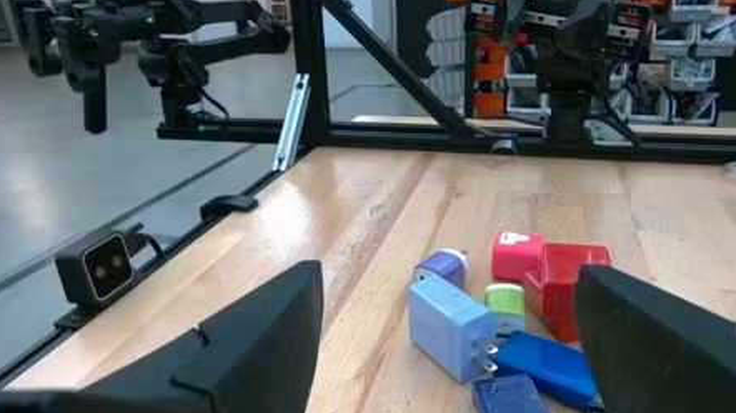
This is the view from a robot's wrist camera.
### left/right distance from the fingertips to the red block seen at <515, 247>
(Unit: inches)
Just about 3.4 inches to the right.

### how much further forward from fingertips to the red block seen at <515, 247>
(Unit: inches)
Still 11.6 inches.

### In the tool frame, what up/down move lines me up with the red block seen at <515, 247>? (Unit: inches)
It's 5.5 inches down in the gripper's frame.

